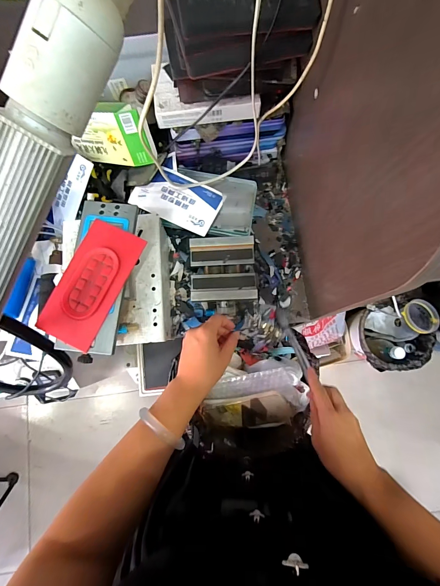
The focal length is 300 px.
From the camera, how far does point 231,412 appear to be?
0.57 metres

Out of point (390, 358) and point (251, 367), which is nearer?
point (251, 367)

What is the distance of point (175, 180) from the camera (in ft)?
1.58

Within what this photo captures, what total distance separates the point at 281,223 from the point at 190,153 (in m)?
0.20

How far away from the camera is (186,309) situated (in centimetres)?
50.8

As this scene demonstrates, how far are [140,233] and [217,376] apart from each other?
9.41 inches

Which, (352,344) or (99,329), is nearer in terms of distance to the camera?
(99,329)

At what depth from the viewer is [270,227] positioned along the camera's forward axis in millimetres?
550

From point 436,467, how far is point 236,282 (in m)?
1.35

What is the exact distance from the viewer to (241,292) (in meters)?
0.45

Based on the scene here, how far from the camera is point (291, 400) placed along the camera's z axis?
53.0 centimetres

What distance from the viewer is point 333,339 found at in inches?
45.45

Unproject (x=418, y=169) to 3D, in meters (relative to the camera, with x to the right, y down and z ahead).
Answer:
(0.143, -0.089, 0.216)

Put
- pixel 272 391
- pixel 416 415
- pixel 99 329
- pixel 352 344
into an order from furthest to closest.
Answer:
pixel 416 415, pixel 352 344, pixel 272 391, pixel 99 329

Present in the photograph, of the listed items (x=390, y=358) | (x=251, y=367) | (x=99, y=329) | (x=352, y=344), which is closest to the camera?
(x=99, y=329)

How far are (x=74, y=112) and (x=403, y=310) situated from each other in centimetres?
111.9

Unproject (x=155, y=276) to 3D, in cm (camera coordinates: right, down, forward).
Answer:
(-9.5, -2.5, 44.3)

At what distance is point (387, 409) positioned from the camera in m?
1.33

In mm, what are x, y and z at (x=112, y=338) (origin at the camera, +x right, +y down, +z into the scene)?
(-137, 57, 381)

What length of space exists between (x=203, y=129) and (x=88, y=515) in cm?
50.5

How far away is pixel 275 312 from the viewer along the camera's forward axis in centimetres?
50.9

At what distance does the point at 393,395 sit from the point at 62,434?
1.41 meters

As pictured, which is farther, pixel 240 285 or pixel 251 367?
pixel 251 367
